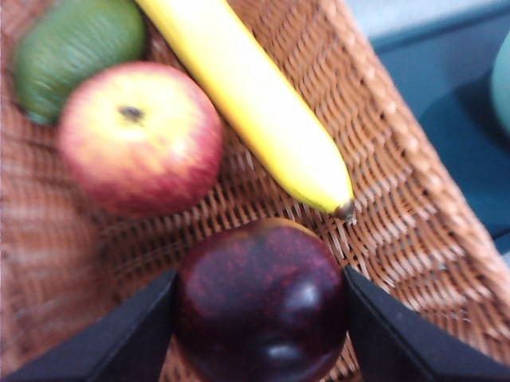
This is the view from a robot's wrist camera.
Q: Someone directly behind the camera, looking where it looks, wants to face the green fruit at <76, 44>. Should they turn right or left?
A: Left.
Q: If a divider were set up midway between the red-yellow apple and the plum, which compartment would the red-yellow apple end up in, from the camera's view: right or left?
A: Left.
Q: If the plum were packed so it is in the same image column as the red-yellow apple, would that mean pushing it right?
A: No.
Q: Shifting my gaze from the banana to the green fruit at <76, 44> in this shot, do my eyes move right or left?
A: Left.
Q: If a sensor reports each object's distance from the lens in meters, which reading would be lower, the red-yellow apple or the plum?
A: The plum.
Q: Does the banana fall short of being as close to the camera as the plum?
A: Yes.
